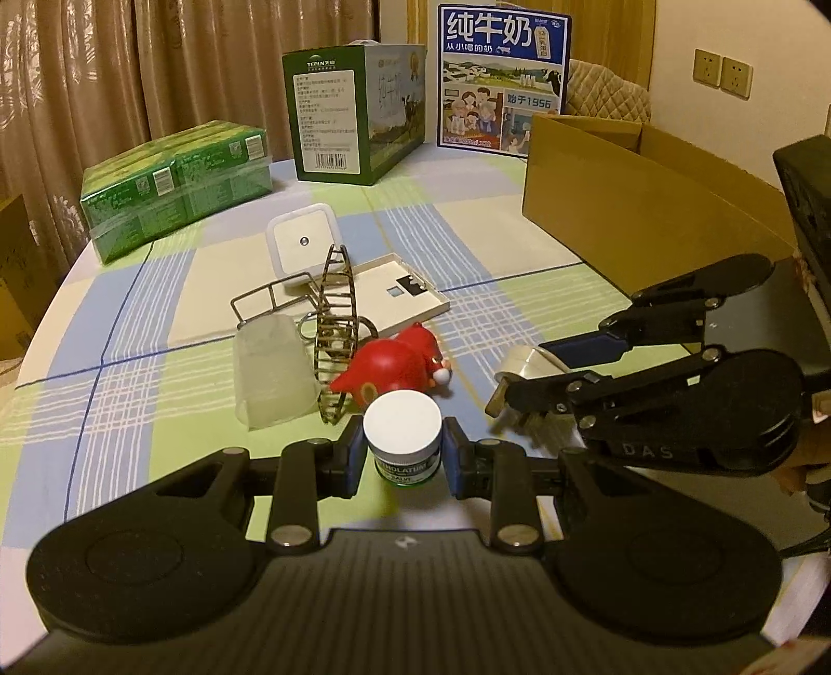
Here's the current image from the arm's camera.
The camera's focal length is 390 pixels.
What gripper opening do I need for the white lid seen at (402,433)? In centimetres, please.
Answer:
Just about 3 centimetres.
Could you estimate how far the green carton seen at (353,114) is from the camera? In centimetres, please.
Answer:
It's roughly 45 centimetres from the lens.
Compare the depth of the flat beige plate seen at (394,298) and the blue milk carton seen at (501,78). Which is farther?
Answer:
Probably the blue milk carton.
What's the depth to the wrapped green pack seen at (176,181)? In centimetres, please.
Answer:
About 40 centimetres from the camera.
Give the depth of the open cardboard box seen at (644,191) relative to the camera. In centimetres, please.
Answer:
Maybe 26 centimetres.
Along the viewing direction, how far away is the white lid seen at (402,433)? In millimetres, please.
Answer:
Approximately 138 millimetres.
